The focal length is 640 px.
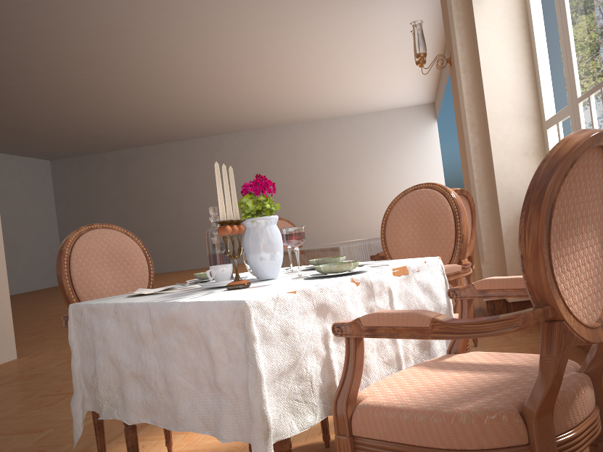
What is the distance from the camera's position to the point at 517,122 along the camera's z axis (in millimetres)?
4346

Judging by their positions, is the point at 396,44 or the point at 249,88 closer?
the point at 396,44

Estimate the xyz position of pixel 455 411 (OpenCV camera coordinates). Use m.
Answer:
(0.29, 0.35, 1.22)

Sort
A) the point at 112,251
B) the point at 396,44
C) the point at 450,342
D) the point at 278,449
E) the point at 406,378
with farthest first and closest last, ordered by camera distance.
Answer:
the point at 396,44 > the point at 112,251 > the point at 278,449 > the point at 450,342 > the point at 406,378

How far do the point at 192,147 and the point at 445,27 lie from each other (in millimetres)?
15703

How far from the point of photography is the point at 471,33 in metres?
4.56

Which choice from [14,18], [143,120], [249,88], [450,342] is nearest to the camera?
[450,342]

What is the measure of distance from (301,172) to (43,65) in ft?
32.2

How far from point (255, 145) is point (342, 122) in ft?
9.00

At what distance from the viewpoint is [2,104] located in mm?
12821

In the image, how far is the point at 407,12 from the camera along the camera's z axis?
10101 millimetres

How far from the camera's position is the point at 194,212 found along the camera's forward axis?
20002mm

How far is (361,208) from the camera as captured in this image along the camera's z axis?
19.1 meters

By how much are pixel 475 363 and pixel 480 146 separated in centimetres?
326

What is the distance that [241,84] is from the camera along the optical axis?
13578 millimetres

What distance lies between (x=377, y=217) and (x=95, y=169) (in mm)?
9052

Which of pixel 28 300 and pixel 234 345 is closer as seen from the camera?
pixel 234 345

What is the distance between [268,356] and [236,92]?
1339 cm

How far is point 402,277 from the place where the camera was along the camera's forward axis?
1.74 m

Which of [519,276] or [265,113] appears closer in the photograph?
[519,276]

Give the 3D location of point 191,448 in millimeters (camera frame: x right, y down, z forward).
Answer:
(-438, 882, 2578)

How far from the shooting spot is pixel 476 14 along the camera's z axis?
4.38m

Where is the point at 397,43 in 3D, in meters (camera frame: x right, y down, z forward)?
(1.78, -3.38, 11.86)
